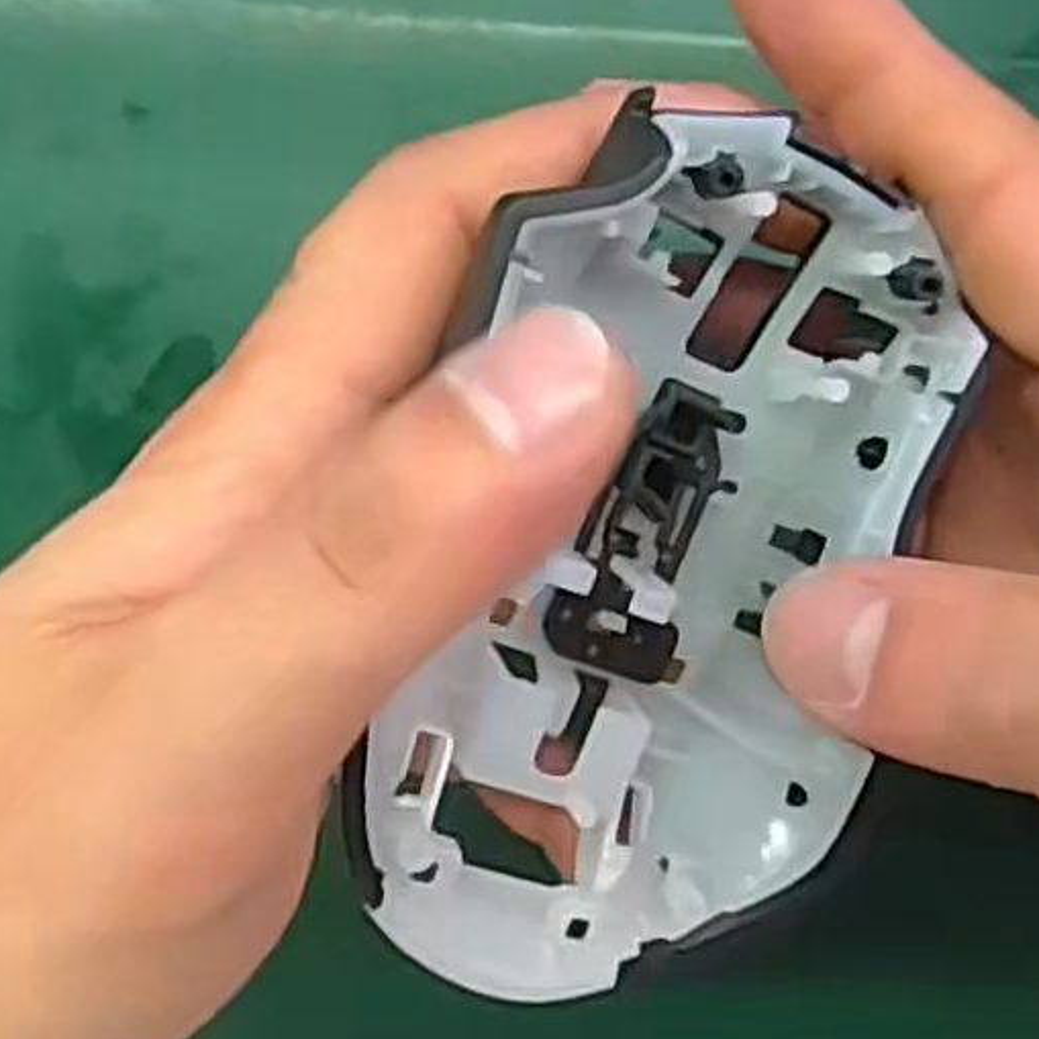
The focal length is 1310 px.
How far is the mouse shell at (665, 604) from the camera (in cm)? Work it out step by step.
Endpoints: (780, 115), (533, 1007)
Physical size ≈ 12.7 cm
Size in the image = √((780 - 533)² + (1007 - 115)²) = 926 px
Distance from the camera = focal length · physical size / size in the image = 1310 · 12.7 / 926 = 18.0 cm
